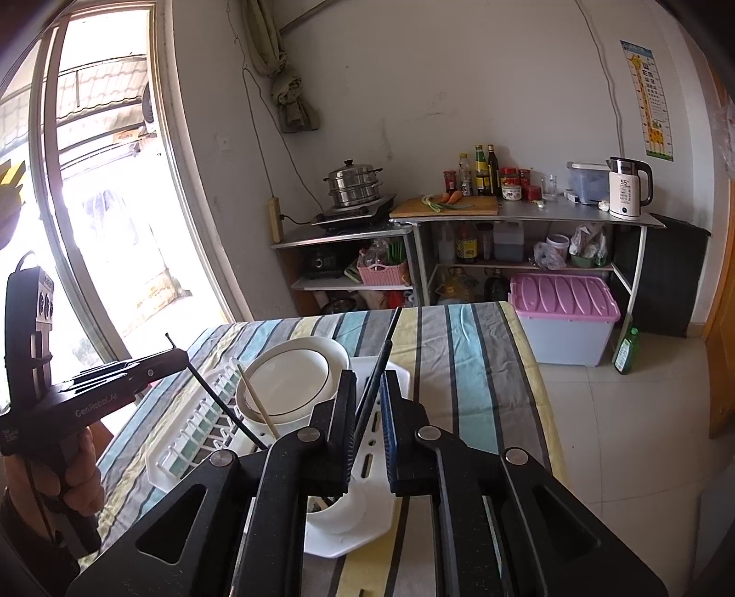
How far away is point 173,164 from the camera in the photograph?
36.46 inches

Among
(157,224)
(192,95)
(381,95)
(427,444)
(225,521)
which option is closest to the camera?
(225,521)

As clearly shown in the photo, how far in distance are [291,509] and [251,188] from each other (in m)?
1.441

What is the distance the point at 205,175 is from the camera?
997 mm

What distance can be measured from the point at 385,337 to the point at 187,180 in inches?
45.22

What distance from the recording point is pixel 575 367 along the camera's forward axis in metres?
1.067

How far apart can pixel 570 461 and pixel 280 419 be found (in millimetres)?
1063

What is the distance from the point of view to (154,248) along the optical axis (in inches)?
97.66

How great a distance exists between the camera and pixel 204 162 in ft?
3.207

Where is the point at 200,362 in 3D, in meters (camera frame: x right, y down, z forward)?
(-0.371, 0.122, 0.552)

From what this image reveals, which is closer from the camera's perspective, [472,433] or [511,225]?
[472,433]

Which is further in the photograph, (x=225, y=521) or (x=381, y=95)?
(x=381, y=95)

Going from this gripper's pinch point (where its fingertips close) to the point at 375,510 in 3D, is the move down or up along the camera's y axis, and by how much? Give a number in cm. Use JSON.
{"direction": "down", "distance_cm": 16.1}

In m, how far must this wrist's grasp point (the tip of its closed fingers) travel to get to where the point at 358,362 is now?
0.306

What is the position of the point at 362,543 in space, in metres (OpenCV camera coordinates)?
(-0.003, 0.217, 0.194)

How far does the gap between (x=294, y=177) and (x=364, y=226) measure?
626mm

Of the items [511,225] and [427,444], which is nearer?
[427,444]

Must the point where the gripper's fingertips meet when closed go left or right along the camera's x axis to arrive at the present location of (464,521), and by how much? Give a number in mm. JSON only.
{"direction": "right", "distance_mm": 20}

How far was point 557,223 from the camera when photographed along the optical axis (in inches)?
46.97

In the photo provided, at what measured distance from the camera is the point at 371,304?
64.95 inches

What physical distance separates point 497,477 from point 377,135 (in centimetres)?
161.8

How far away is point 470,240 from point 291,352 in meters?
1.200

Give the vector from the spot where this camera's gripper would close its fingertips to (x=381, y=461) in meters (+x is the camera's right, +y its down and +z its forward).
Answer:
(0.016, 0.133, 0.150)

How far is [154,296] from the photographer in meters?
2.946

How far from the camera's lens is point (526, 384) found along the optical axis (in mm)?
328

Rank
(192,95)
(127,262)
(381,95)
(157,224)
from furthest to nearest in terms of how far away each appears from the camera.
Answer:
(157,224), (127,262), (381,95), (192,95)

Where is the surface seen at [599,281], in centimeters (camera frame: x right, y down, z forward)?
(118.2, -13.4, 105.9)
